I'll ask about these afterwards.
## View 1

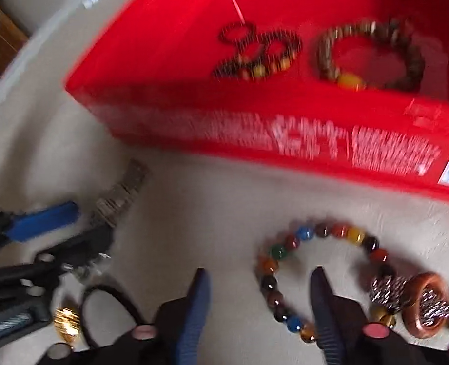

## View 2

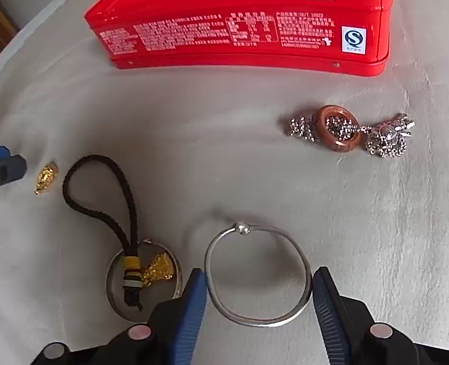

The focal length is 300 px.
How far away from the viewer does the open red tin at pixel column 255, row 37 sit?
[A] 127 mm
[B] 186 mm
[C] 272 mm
B

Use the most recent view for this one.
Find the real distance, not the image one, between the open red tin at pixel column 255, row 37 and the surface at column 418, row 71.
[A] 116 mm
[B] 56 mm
A

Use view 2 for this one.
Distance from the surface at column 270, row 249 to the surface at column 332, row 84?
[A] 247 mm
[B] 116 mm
B

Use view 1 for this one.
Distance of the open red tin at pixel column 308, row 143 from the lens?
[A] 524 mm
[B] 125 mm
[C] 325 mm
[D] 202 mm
B

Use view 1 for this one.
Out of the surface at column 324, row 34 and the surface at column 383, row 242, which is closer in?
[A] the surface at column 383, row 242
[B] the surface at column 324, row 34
A

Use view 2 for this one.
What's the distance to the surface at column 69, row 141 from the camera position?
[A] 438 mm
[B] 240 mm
B

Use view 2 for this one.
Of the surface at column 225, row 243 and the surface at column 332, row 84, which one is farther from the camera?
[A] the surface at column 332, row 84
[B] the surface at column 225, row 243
A

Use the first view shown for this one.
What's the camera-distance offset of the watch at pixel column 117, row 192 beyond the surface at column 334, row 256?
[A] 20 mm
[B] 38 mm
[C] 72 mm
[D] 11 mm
C

